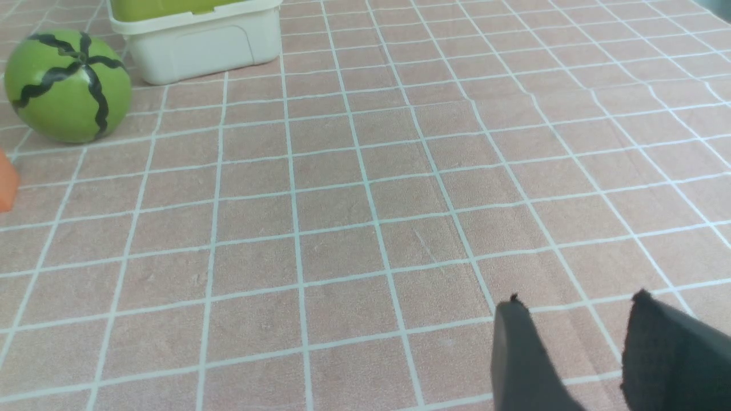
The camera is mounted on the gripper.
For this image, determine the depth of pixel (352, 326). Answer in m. 0.250 m
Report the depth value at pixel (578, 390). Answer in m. 0.218 m
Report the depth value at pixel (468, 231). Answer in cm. 29.4 cm
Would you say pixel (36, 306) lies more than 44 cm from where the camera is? Nope
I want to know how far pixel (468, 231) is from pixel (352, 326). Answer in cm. 8.9 cm
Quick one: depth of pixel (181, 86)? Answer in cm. 44.6 cm
